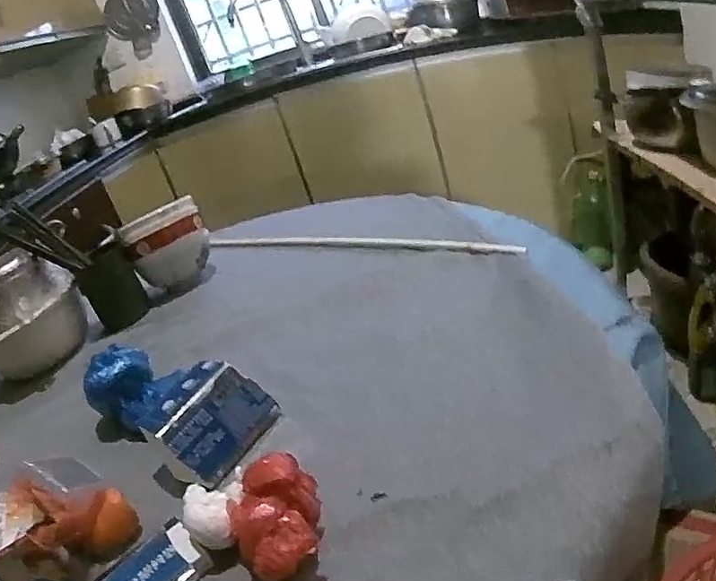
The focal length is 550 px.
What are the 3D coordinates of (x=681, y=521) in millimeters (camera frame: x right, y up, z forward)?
(315, -196, 427)

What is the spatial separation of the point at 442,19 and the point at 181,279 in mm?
1501

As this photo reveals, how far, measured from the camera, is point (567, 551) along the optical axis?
0.830 feet

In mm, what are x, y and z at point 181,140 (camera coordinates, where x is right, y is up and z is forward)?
(-545, 505, 1680)

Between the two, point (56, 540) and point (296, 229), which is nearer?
point (56, 540)

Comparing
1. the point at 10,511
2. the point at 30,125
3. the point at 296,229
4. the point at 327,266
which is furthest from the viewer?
the point at 30,125

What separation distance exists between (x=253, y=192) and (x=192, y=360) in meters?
1.265

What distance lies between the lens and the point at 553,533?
26.6 centimetres

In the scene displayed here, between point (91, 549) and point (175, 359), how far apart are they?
260 millimetres

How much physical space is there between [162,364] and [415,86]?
127.7 centimetres

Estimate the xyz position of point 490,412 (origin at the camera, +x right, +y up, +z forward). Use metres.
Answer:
(0.092, -0.081, 0.366)

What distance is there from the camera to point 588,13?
89.6cm

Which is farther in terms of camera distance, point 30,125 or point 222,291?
point 30,125

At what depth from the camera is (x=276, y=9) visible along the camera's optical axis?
2.159m

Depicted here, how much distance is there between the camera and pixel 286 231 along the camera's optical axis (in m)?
0.818

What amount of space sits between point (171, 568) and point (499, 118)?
5.192 ft

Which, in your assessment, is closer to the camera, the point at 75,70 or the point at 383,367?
the point at 383,367

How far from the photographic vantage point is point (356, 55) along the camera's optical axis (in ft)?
5.199

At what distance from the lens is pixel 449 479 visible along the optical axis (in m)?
0.323

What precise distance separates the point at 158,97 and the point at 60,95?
0.519 m

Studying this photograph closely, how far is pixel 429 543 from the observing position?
0.927ft

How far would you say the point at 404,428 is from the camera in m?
0.375

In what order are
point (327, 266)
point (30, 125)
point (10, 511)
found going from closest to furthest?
point (10, 511) < point (327, 266) < point (30, 125)
